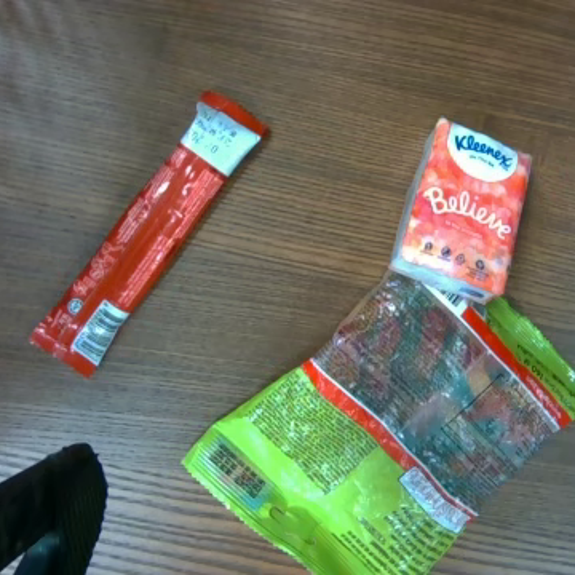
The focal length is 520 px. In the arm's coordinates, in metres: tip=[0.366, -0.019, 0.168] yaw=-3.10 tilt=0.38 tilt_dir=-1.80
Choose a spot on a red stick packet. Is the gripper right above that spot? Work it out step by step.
Red stick packet: pixel (79, 328)
Spot straight below the gripper: (327, 322)
Gap right in the image ≈ -0.121 m
Gap up in the image ≈ 0.000 m
Image right, in the arm's axes = (cos(yaw), sin(yaw)) = (cos(-3.10), sin(-3.10)) = (-0.999, -0.042)
Image up, in the arm's axes = (-sin(yaw), cos(yaw)) = (0.042, -0.999)
Move = gap right × image right + gap up × image up = -0.121 × (-0.999, -0.042) + 0.000 × (0.042, -0.999) = (0.121, 0.005) m
Goal = tip + move = (0.366, -0.019) + (0.121, 0.005) = (0.487, -0.014) m
Length of the move = √(0.121² + 0.005²) = 0.121 m
Lined up (within 0.02 m)? 0.121 ≥ 0.02, so no
